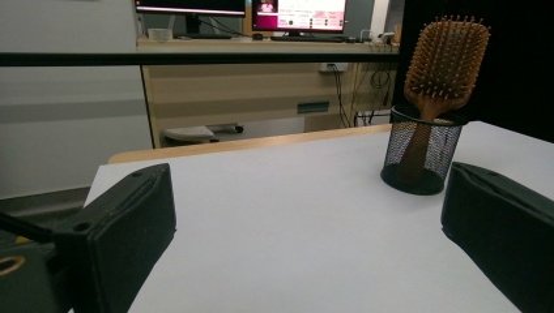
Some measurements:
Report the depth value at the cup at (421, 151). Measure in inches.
13.5in
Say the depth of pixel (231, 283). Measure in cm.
22.8cm
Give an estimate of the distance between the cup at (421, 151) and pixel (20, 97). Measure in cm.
144.1cm
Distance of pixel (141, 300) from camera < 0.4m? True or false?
true
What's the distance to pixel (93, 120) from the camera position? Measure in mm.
1246mm
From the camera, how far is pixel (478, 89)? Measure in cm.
118.7cm
